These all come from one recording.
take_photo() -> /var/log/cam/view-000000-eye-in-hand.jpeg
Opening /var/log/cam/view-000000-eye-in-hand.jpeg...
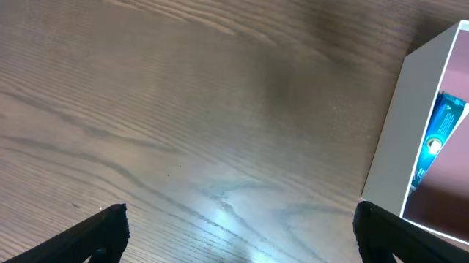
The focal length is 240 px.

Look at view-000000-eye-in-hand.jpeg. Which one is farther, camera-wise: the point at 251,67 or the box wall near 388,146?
the point at 251,67
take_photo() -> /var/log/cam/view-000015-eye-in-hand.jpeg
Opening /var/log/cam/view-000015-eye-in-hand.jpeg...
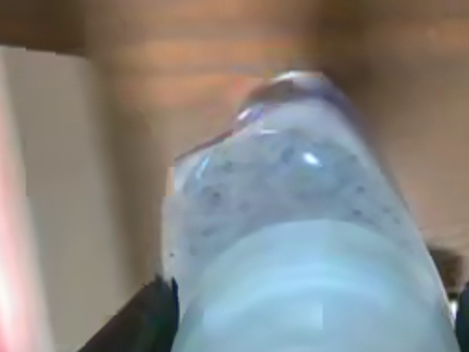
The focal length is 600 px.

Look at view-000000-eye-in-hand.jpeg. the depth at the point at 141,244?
about 33.2 cm
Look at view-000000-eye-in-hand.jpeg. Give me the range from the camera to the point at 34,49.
about 37.4 cm
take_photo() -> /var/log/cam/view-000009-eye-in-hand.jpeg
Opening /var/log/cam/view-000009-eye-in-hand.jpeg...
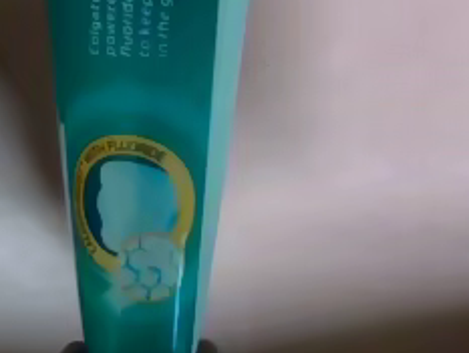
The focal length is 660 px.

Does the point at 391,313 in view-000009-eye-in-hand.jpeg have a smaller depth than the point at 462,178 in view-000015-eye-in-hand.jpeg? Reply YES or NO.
YES
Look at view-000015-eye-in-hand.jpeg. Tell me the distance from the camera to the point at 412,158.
about 27.9 cm
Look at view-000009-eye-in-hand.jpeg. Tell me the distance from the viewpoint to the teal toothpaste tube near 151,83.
about 6.0 cm
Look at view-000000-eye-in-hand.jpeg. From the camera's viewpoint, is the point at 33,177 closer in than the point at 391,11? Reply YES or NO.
NO
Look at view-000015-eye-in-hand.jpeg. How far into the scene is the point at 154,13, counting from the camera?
about 29.5 cm
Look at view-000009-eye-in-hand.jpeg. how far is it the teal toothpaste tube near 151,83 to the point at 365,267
about 14.6 cm
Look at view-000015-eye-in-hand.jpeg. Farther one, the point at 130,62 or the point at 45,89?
the point at 130,62
